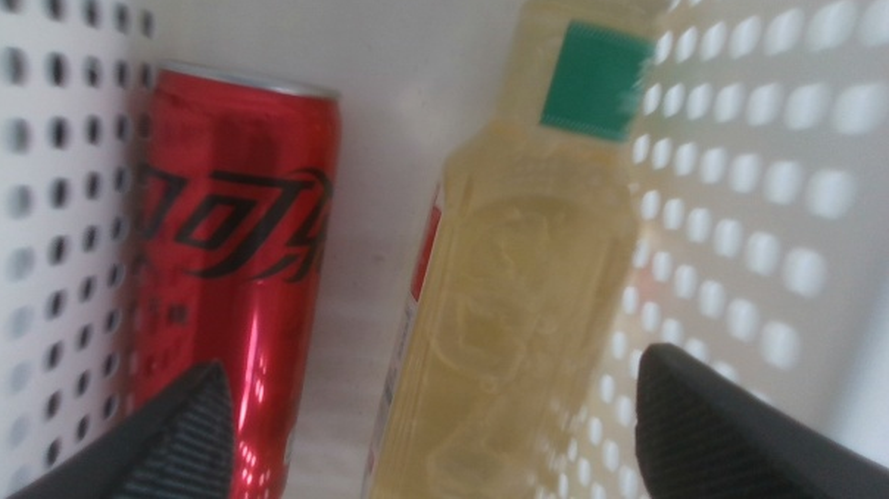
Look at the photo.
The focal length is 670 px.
### Along the gripper's pointing direction, how far is the fingertip plane from the dustbin at (36,190), in millimeters? Roughly is fine.
67mm.

### how do i move the hand so it points straight at the dustbin at (36,190), left/right and up/down
Give it in millimeters. Roughly is fine.
Left by 103mm, then up by 20mm.

### What side-to-side motion aligns the claw with the slim red can at (234,249), in millimeters? Roughly is fine.
Left by 58mm.

### if the hand moves 100mm straight ahead, does it still fall short of the slim red can at (234,249)
Write 1 for yes and 0 for no.
0

